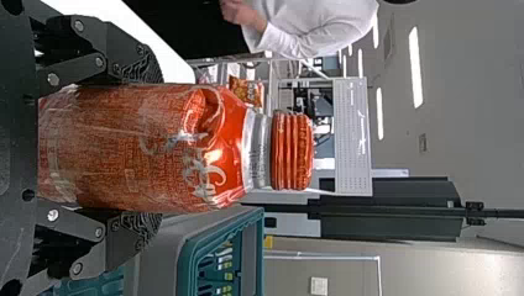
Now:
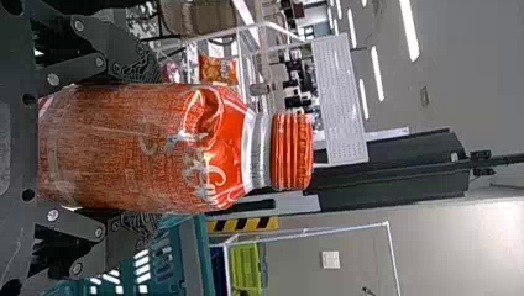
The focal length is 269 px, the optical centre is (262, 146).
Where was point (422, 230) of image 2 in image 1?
[410, 269]
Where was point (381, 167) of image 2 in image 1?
[383, 203]
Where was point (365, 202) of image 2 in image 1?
[363, 234]
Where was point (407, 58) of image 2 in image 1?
[411, 103]
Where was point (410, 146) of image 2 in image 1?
[412, 188]
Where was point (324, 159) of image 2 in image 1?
[331, 188]
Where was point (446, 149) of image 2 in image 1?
[444, 196]
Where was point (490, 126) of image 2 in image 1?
[482, 180]
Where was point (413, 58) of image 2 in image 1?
[417, 104]
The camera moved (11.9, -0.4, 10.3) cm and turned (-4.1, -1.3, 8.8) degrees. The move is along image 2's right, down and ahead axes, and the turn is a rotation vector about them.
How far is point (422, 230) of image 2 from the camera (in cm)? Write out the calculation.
Same point in image 1: (410, 269)
Lens distortion: small
Corrected for the turn = (410, 269) rotated by (4.1, 1.3, -8.8) degrees = (429, 224)
Shift in x = 429 - 422 = 7 px, too small to triangulate
Depth by eye ≈ 189.0 cm
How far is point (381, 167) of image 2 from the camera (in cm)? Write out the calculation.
Same point in image 1: (383, 203)
Lens distortion: small
Corrected for the turn = (383, 203) rotated by (4.1, 1.3, -8.8) degrees = (395, 164)
Shift in x = 395 - 381 = 14 px
Pixels from centre = 395 - 262 = 133 px
Depth = (focal length × move right - pixels from centre × move ahead) / shift = (269 × 11.9 - 133 × 10.3) / 14 = (3201.1 - 1369.9) / 14 = 1831.2 / 14 = 130.8 cm
